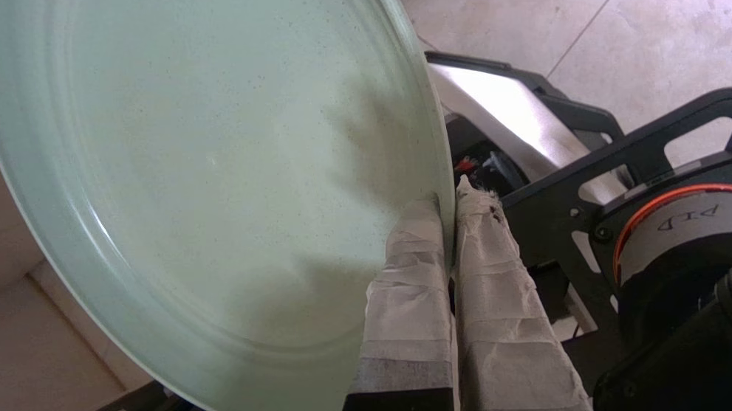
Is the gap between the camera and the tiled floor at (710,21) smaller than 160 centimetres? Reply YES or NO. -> YES
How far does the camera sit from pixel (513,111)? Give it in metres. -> 0.638 metres
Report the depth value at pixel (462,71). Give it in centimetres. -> 64.9 centimetres
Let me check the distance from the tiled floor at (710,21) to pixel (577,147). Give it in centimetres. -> 33.5 centimetres
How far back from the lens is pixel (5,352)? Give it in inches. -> 67.2 inches
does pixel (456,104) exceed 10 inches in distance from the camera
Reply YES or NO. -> YES
